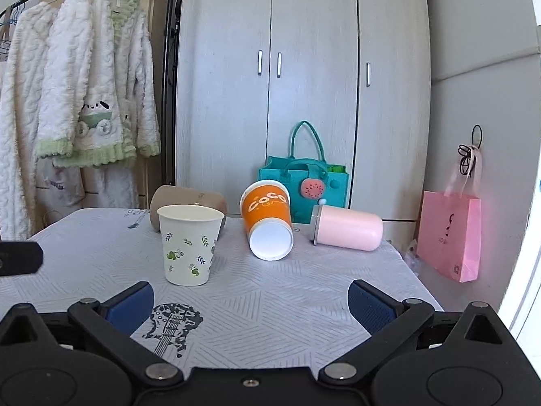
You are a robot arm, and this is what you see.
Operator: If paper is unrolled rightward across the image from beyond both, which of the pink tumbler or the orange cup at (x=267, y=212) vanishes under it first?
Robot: the orange cup
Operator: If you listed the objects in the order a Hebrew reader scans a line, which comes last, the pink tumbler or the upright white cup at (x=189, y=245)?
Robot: the upright white cup
